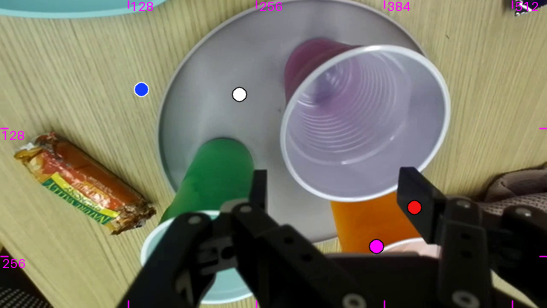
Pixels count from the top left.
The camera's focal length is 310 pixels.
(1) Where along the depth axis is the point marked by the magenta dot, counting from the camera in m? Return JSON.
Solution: {"estimate_m": 0.224}
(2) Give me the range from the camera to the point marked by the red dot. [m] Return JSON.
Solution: {"estimate_m": 0.146}
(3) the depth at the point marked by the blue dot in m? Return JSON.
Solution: {"estimate_m": 0.267}
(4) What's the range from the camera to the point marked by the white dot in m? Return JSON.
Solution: {"estimate_m": 0.276}
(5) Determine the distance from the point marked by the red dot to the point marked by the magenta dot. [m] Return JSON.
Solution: {"estimate_m": 0.088}
